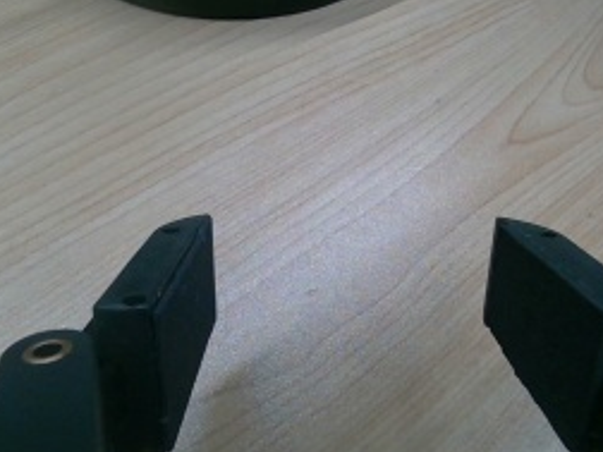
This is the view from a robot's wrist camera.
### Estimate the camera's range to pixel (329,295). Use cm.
13.0 centimeters

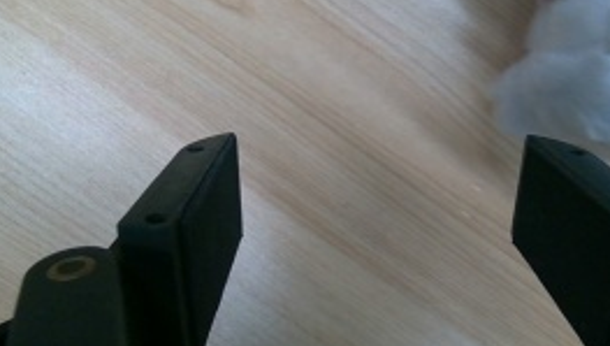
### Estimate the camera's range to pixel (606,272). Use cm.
7.2 centimeters

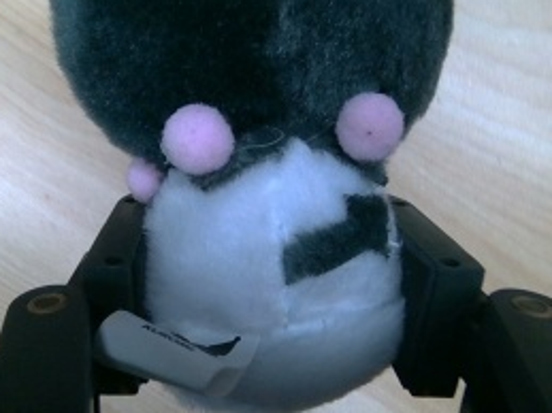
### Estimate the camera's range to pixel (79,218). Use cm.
18.1 centimeters

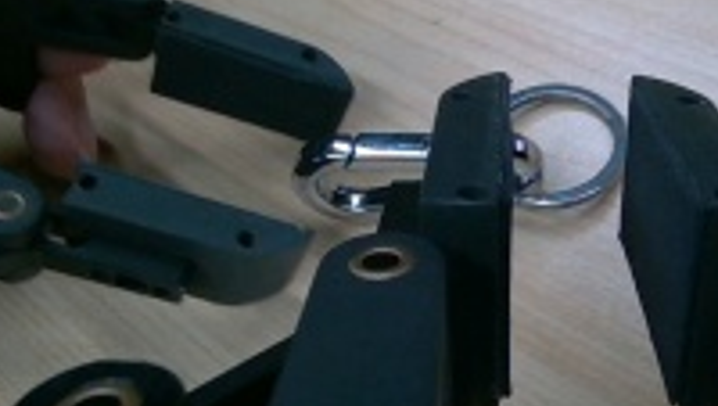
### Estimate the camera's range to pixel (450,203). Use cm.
7.3 centimeters

